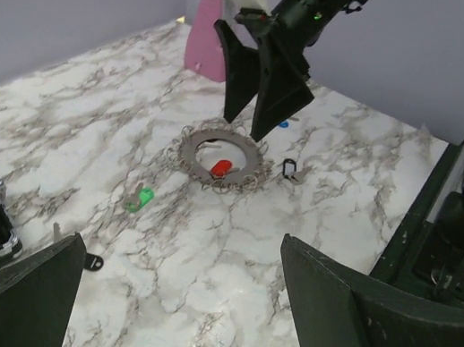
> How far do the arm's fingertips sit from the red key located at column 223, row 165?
I estimate 41.4 centimeters.
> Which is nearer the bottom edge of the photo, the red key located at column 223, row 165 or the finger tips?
The finger tips are nearer the bottom of the photo than the red key located at column 223, row 165.
